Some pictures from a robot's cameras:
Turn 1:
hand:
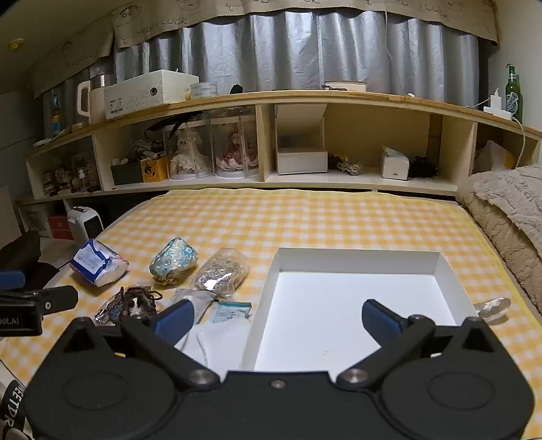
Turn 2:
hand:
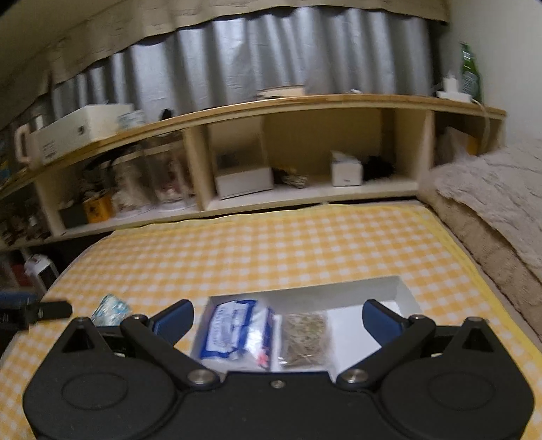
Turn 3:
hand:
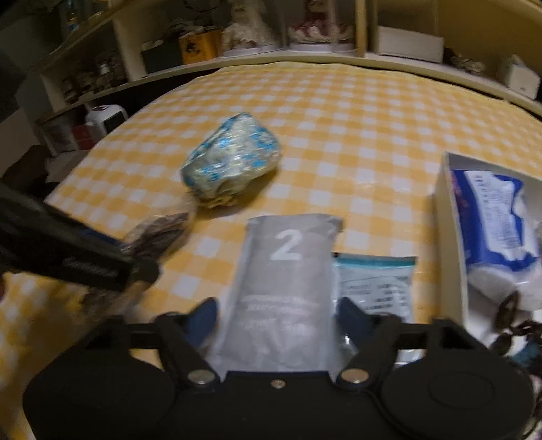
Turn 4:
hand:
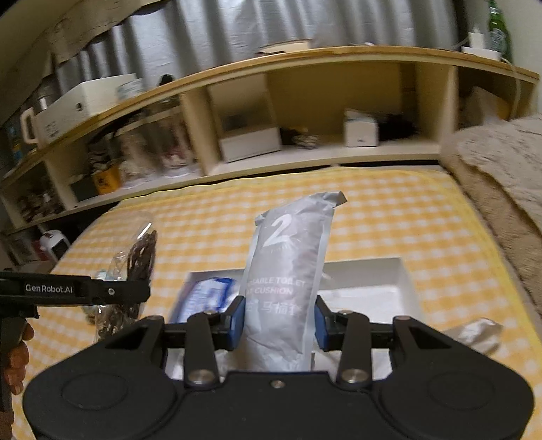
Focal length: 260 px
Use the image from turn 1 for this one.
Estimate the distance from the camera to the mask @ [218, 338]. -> about 32.8 cm
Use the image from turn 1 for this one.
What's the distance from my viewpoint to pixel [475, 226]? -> about 55.7 cm
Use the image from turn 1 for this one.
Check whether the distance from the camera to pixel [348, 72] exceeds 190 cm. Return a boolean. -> false
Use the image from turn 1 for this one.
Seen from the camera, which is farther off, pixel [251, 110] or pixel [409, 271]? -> pixel [251, 110]
